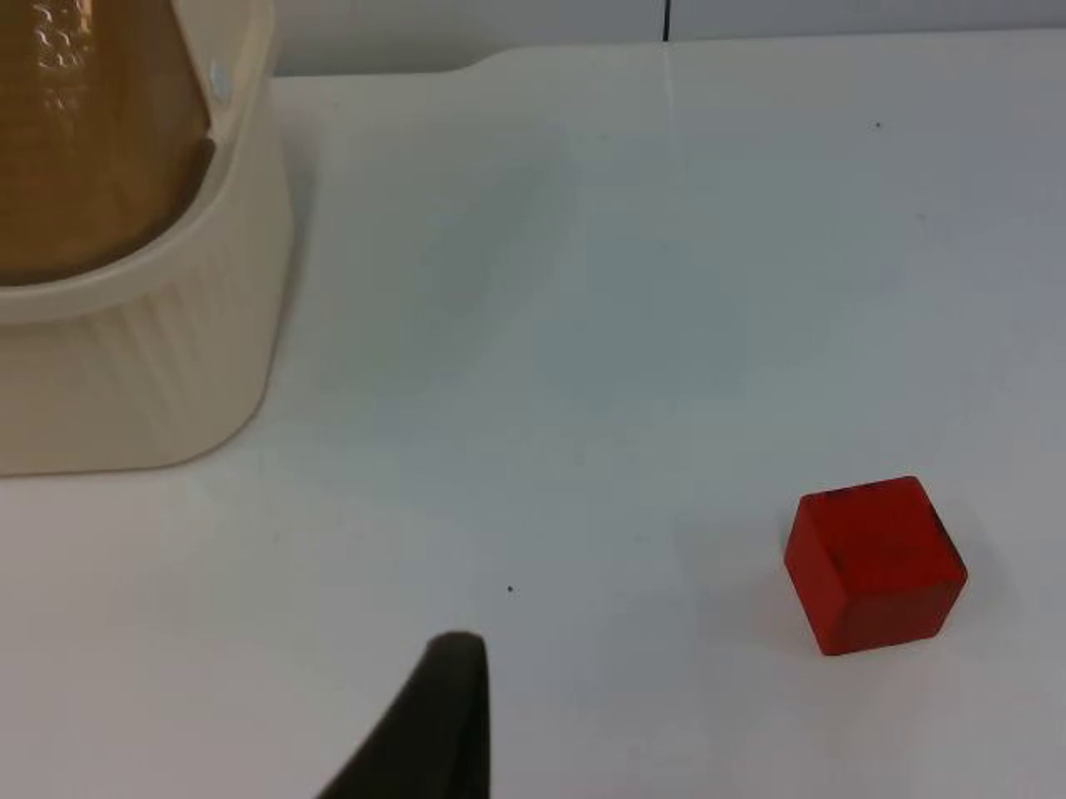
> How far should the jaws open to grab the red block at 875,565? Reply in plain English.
About 67 mm.
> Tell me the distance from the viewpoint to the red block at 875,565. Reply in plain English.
372 mm, roughly.
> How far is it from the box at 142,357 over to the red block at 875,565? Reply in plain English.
Close to 300 mm.
